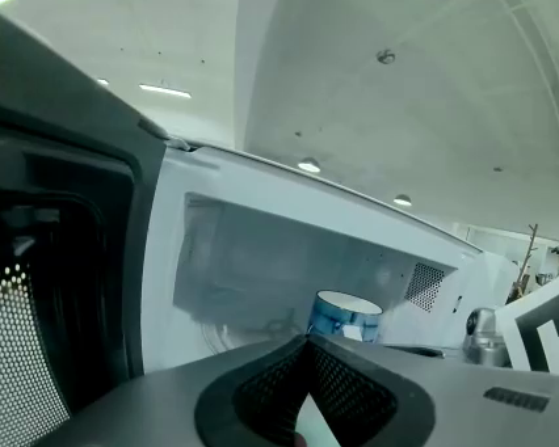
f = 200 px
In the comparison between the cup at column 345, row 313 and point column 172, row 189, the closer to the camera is point column 172, row 189.
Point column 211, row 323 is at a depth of 0.26 meters.
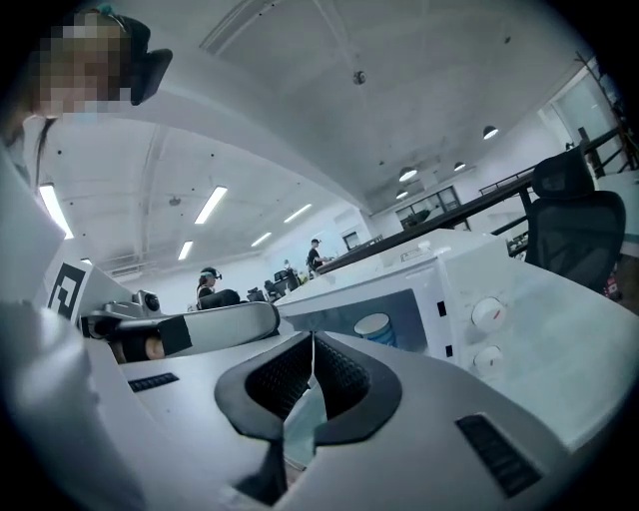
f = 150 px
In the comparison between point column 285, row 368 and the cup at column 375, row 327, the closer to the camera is point column 285, row 368.
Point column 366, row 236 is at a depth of 4.98 meters.
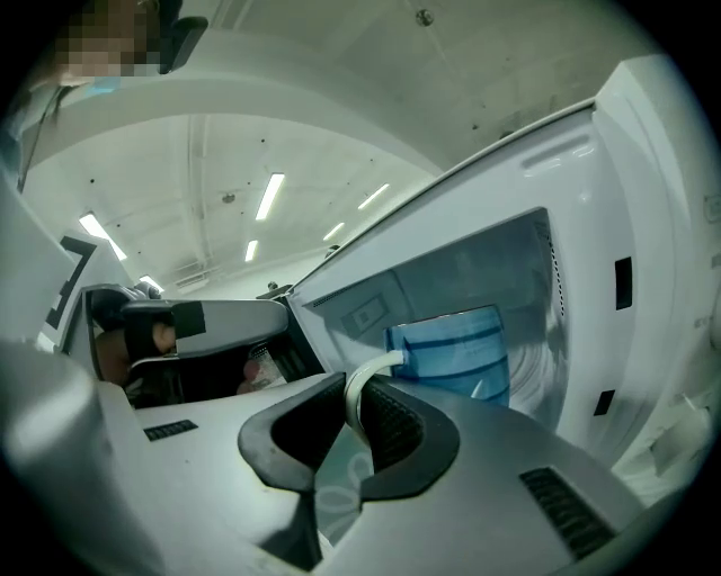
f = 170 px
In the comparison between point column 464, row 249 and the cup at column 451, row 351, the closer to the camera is the cup at column 451, row 351.
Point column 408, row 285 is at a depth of 0.41 meters.
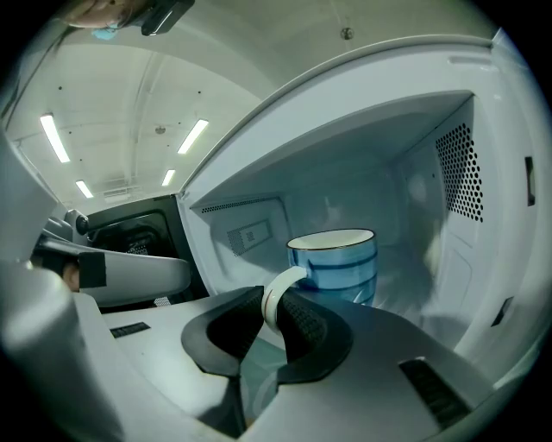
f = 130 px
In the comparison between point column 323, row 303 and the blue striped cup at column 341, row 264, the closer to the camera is point column 323, row 303.
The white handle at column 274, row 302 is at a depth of 0.09 meters.
